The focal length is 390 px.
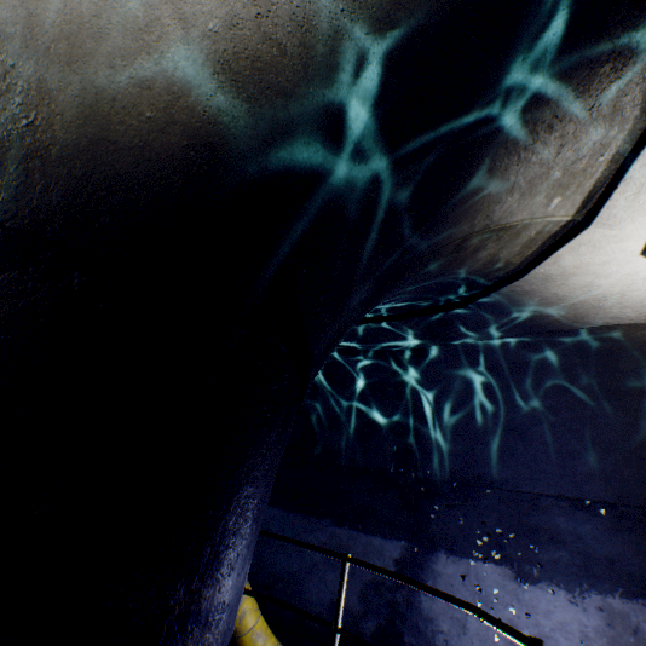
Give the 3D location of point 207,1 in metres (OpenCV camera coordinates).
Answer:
(-0.41, -1.14, 1.34)

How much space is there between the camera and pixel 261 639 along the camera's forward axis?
15.7 feet

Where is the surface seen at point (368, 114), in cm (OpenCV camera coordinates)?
(20, -93, 169)

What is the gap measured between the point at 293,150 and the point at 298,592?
696cm

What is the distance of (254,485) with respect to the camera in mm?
1807

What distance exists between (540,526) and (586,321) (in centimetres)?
289

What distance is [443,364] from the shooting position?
5611mm

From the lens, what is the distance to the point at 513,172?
2299 mm

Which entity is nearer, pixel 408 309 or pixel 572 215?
pixel 572 215

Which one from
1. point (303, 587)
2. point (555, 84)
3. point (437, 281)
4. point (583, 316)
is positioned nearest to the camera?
point (555, 84)

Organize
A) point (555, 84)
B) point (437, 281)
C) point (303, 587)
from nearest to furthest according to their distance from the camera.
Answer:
point (555, 84) → point (437, 281) → point (303, 587)

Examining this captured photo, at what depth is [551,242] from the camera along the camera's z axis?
3156mm

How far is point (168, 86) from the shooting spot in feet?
4.57

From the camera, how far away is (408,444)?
21.2 feet

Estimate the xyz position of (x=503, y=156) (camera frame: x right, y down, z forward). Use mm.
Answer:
(1032, -951, 2174)

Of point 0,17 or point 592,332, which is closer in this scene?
point 0,17

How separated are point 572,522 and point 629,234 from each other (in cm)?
383

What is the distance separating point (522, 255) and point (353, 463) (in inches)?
188

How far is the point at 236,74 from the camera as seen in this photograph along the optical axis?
4.73 feet

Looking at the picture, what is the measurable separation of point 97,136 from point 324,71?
902mm

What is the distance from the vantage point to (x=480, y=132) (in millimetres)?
1995

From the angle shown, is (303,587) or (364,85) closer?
(364,85)

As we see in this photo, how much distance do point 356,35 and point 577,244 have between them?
242 cm
